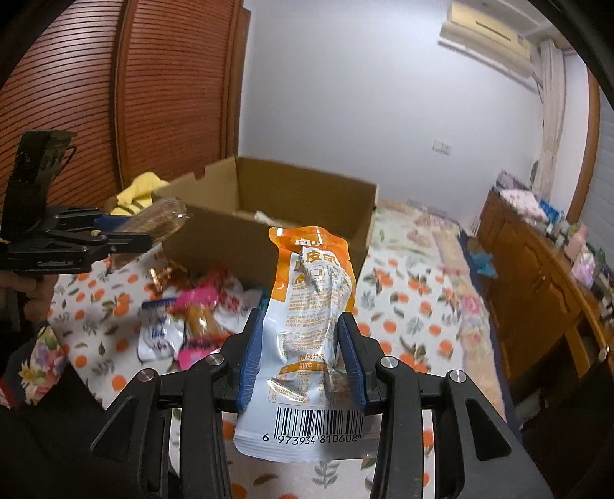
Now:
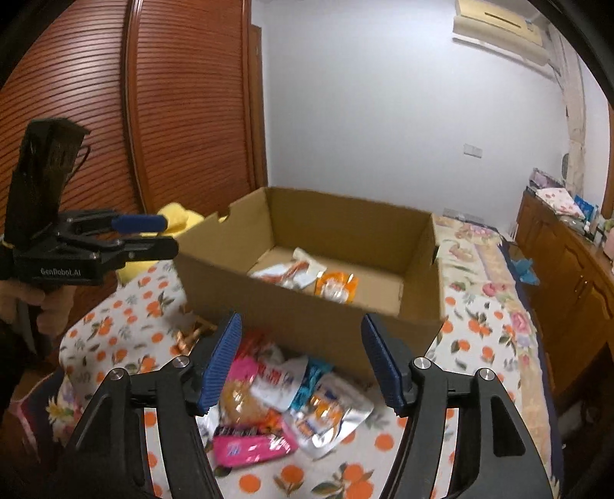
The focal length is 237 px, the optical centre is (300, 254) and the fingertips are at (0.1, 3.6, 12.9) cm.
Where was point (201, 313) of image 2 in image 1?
[172, 257]
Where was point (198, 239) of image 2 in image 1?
[171, 194]
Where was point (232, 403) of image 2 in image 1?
[196, 322]
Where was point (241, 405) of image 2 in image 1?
[204, 326]
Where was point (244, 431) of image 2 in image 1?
[205, 346]
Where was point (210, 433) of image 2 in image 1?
[176, 350]
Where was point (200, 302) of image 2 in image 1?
[171, 248]
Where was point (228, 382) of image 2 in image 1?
[193, 305]
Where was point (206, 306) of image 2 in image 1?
[176, 251]
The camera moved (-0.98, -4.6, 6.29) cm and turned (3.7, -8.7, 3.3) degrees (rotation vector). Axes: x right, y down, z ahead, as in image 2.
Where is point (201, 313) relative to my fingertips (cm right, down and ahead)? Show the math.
In image 1: (172, 257)
Lens distortion: too large to triangulate
Estimated depth ≈ 31.5 cm
Right of the camera ≈ -14.5 cm
Down from the camera ≈ 8.6 cm
From the fingertips = (right, down, depth) − fingertips = (-14.5, 8.6, 31.5) − (0.1, 3.6, 12.9) = (-14.6, 5.0, 18.6) cm
Between the fingers? no
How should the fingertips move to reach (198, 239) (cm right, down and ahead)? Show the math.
In image 1: (171, 194)
Lens distortion: too large to triangulate
Estimated depth ≈ 30.7 cm
Right of the camera ≈ -14.3 cm
Down from the camera ≈ -2.1 cm
From the fingertips = (right, down, depth) − fingertips = (-14.3, -2.1, 30.7) − (0.1, 3.6, 12.9) = (-14.4, -5.7, 17.8) cm
Between the fingers? no
